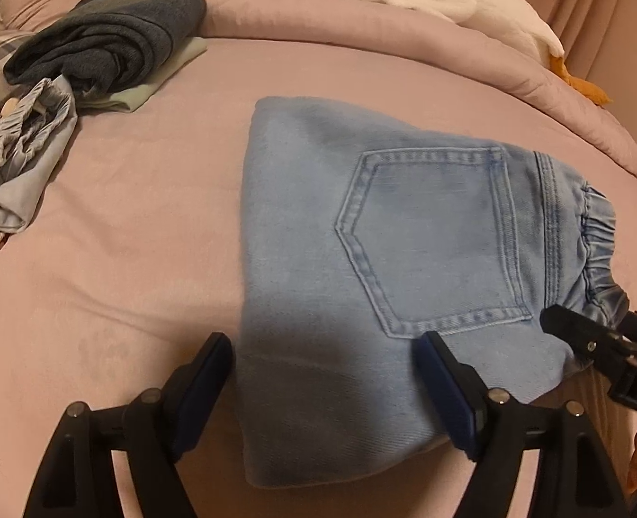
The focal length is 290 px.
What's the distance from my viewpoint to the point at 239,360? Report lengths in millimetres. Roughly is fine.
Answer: approximately 107 millimeters
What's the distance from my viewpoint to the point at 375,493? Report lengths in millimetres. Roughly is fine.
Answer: approximately 83 millimeters
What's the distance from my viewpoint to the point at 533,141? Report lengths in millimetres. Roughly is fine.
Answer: approximately 275 millimeters
